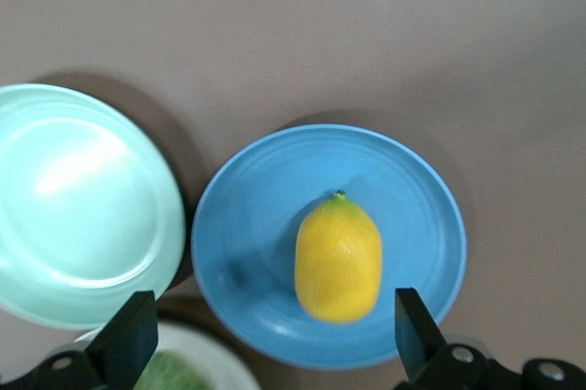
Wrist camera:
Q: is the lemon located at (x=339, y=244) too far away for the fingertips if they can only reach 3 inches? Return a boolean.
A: true
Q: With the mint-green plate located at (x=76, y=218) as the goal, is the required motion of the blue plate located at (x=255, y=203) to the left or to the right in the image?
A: left
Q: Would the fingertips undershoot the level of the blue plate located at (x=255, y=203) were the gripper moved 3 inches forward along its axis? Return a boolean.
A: true
